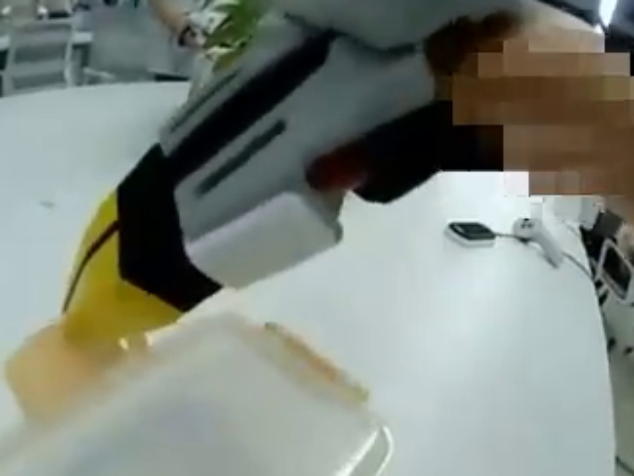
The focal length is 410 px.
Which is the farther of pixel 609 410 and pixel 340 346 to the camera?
pixel 609 410

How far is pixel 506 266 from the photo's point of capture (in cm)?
59.3

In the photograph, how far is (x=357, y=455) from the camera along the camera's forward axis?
22.5 cm

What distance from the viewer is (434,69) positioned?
0.247 feet

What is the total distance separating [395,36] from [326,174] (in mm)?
31

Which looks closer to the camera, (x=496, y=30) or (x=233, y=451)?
(x=496, y=30)

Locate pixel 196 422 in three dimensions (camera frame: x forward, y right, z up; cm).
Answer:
(20.9, -6.8, -10.4)

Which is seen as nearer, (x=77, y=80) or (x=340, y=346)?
(x=340, y=346)

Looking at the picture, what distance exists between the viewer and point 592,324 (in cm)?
53.5

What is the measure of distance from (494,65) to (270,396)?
22.8 cm

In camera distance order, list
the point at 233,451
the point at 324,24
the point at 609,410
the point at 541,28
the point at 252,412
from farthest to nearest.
the point at 609,410 > the point at 252,412 > the point at 233,451 > the point at 324,24 > the point at 541,28

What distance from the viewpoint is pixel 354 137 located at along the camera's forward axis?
0.077 m

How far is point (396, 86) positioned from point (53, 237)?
0.345 metres

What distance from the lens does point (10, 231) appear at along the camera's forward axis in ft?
0.988

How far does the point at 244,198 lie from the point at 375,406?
0.229 m

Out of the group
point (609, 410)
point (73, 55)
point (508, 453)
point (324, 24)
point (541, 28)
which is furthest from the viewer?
point (73, 55)

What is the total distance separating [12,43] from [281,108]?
2.915 metres

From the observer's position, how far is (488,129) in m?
0.084

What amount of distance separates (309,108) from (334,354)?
0.806ft

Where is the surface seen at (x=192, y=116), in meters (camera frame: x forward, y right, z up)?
(0.127, -0.040, 0.041)

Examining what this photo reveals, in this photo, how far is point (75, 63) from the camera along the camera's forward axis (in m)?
2.365

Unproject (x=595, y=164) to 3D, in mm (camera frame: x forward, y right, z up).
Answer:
(86, 70, 21)

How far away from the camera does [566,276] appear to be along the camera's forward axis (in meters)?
0.679
